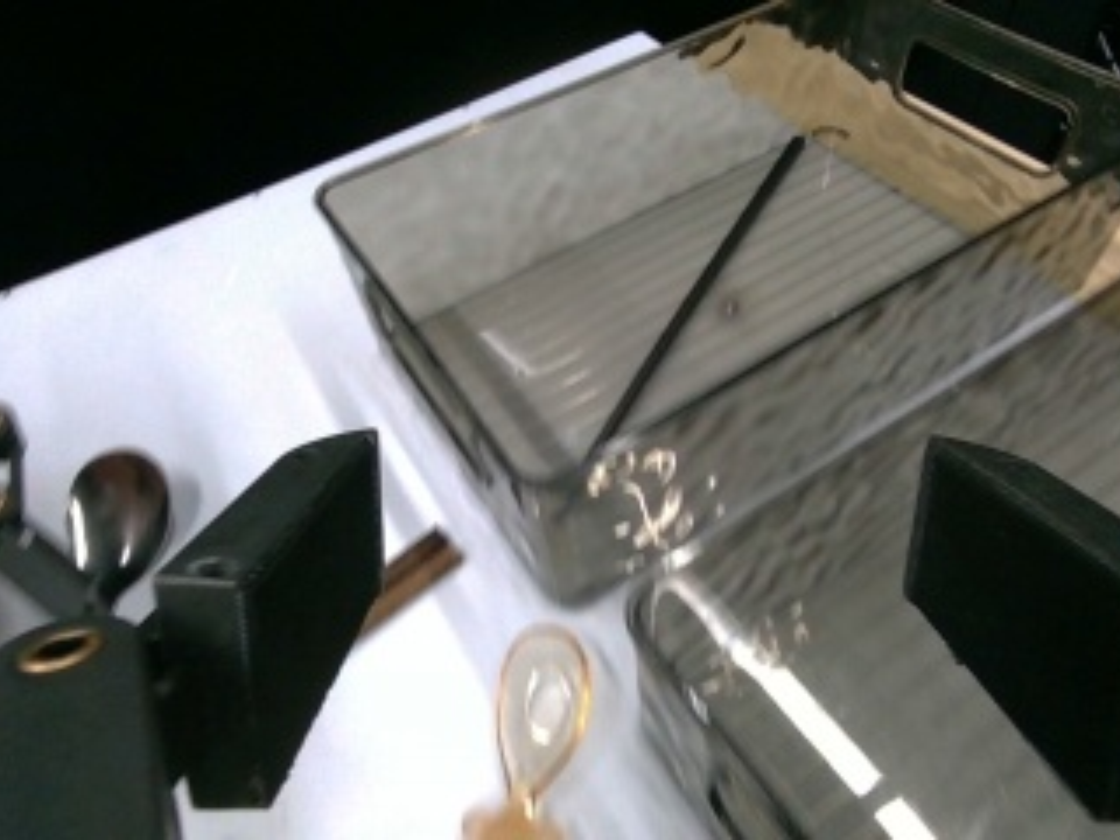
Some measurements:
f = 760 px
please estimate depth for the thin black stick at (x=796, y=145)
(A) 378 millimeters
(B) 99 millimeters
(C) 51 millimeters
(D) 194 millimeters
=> A
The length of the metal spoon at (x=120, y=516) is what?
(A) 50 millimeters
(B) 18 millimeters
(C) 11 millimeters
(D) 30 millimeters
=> A
